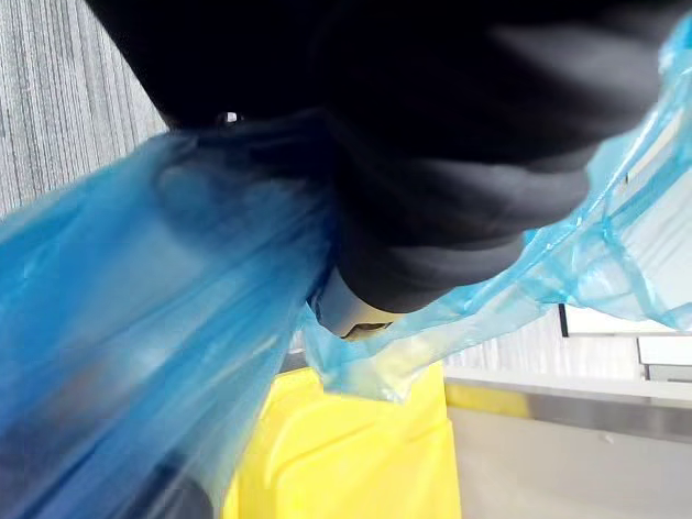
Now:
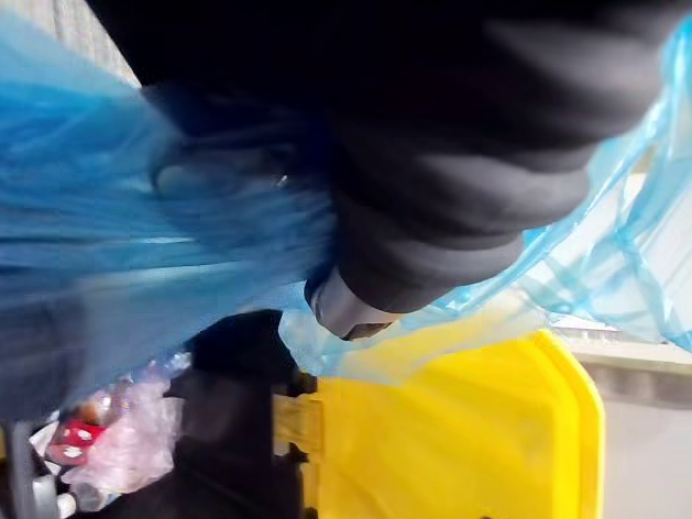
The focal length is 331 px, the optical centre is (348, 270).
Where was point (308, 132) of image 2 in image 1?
on the gripper
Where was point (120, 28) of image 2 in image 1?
on the gripper
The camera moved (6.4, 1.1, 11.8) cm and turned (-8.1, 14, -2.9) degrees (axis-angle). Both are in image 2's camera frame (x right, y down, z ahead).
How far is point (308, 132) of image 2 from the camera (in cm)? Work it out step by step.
Match in image 1: it moves with the camera, so can't triangulate
Depth by eye ≈ 10.6 cm
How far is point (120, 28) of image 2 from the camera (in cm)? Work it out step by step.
Match in image 1: it moves with the camera, so can't triangulate
Depth by eye ≈ 10.0 cm
